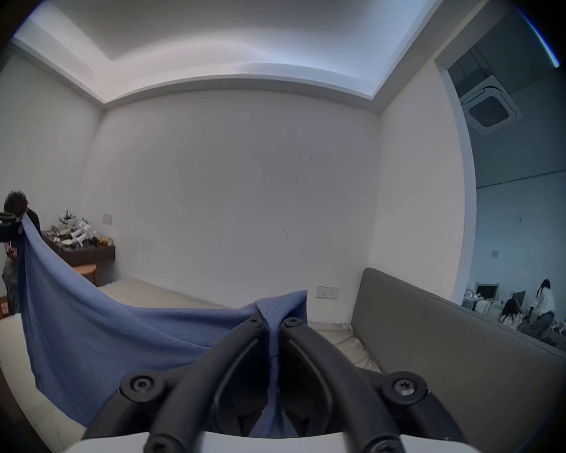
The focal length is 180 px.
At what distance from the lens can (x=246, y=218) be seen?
1343 mm

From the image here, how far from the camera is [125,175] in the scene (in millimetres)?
1330

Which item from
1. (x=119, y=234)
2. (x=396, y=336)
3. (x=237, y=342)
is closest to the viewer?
(x=237, y=342)

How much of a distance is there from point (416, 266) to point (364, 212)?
64.0 cm

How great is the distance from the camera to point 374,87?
1.256 metres

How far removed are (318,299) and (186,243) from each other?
3.720 feet

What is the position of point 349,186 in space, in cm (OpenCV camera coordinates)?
(51.5, -31.4, 135.8)

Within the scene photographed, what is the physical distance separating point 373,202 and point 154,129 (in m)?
2.092

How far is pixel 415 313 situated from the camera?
25.42 inches

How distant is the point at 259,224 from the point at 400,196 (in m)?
1.007

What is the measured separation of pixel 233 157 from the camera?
135.0 centimetres

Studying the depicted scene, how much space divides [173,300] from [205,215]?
2.325 feet

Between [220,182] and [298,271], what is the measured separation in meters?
0.901

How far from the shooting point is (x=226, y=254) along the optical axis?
4.380 feet

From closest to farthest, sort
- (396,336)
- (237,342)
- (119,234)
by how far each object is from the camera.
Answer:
(237,342) → (396,336) → (119,234)

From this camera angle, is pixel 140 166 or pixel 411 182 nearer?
pixel 411 182

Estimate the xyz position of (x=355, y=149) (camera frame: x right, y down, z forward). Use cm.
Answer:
(60.0, -63.7, 136.5)

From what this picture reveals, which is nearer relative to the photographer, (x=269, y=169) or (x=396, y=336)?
(x=396, y=336)

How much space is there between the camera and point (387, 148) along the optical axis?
126.0 centimetres

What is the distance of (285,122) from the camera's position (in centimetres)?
136.1

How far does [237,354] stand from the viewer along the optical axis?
0.205 feet

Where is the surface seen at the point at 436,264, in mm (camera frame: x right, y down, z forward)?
(725, 169, 665)

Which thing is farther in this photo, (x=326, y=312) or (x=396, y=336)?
(x=326, y=312)
